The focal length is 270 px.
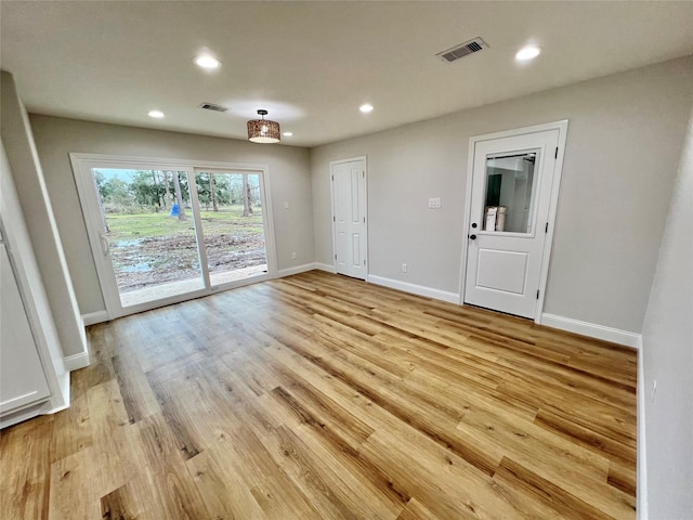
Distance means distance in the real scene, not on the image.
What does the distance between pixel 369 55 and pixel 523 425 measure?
2699 mm

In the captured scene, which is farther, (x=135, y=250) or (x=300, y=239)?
(x=300, y=239)

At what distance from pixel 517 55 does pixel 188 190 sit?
13.6ft

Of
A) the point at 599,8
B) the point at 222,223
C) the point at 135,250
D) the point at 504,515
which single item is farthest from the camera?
the point at 222,223

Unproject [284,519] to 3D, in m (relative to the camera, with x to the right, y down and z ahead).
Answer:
(-0.29, 1.20, 1.25)

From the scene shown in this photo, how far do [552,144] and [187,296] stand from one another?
5037mm

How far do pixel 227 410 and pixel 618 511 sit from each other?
2203 mm

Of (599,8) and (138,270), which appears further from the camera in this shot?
(138,270)

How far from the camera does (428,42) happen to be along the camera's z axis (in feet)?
5.87

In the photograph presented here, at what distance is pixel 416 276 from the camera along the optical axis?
4.09m

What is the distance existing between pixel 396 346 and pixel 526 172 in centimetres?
234

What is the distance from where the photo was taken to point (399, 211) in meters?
4.12

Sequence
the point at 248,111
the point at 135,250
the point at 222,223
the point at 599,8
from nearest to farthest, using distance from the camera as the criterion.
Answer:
the point at 599,8 < the point at 248,111 < the point at 135,250 < the point at 222,223

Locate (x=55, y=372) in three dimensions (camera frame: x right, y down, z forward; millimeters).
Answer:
(-2130, 821, 1981)

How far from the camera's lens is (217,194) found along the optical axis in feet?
14.3

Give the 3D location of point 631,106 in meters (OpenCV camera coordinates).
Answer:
(2.39, -1.28, 2.26)

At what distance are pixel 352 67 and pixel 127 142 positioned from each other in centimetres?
314

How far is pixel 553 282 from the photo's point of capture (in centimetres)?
287

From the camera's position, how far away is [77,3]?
1.37 metres

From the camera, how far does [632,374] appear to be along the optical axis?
216 centimetres

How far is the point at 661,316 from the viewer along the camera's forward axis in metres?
1.68

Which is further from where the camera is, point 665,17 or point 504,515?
point 665,17

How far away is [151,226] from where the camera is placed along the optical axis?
3.80 metres
